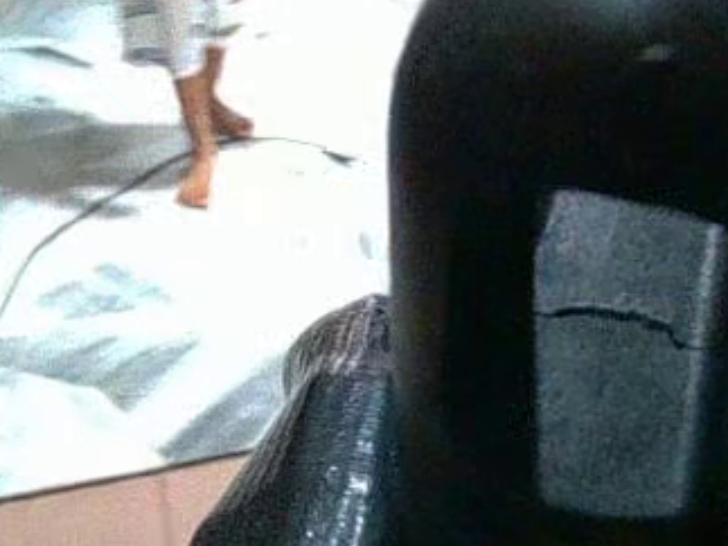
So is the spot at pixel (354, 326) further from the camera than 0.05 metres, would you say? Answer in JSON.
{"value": true}
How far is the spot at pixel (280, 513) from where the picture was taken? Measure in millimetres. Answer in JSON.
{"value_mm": 61}
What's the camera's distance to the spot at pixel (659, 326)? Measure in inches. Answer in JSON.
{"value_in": 2.2}
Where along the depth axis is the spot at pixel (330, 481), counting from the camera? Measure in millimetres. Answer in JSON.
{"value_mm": 62}
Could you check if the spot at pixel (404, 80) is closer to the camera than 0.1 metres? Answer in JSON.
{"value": true}
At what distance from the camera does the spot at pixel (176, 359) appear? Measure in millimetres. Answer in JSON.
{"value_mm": 1310}
